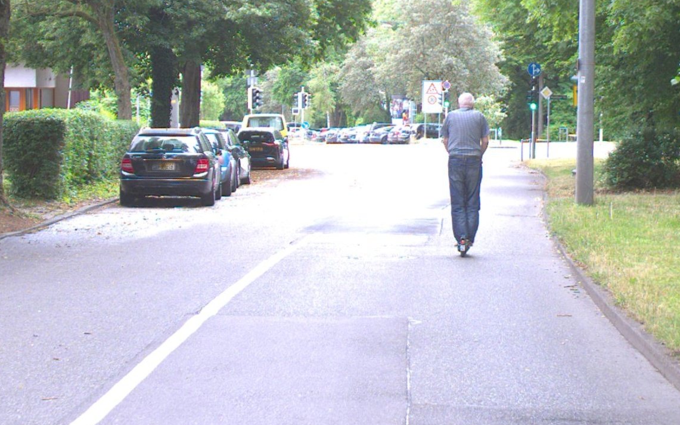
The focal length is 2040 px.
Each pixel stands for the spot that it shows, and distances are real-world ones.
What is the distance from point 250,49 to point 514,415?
1961 inches

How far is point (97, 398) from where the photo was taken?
11.6 m

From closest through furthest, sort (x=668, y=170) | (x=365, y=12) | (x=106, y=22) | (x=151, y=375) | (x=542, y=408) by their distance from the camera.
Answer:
(x=542, y=408), (x=151, y=375), (x=668, y=170), (x=106, y=22), (x=365, y=12)

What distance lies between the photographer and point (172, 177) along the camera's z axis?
37.4m

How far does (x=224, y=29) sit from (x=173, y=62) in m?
3.00

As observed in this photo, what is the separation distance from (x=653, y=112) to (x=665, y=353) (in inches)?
1509

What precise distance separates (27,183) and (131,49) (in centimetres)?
1582

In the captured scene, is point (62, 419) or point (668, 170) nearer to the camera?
point (62, 419)

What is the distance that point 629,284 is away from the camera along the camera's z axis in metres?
18.2

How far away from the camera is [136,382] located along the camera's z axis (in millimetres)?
12294

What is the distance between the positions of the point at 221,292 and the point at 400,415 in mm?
7667

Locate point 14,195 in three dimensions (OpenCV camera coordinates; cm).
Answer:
(-483, -25, 3046)

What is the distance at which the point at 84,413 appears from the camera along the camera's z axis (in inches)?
431

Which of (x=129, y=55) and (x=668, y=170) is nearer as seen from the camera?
(x=668, y=170)

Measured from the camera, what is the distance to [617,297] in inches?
699

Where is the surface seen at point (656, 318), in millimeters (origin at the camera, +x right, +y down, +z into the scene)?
(2360, 783, 15211)

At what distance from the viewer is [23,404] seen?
11299mm

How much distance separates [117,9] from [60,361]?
38472 millimetres

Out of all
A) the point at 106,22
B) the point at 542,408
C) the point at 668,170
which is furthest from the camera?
the point at 106,22

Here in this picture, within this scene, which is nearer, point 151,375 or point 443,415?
point 443,415

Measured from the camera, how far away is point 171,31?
2252 inches

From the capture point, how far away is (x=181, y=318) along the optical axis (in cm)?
1592

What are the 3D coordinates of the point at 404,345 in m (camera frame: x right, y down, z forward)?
(0.46, 0.93, 14.46)
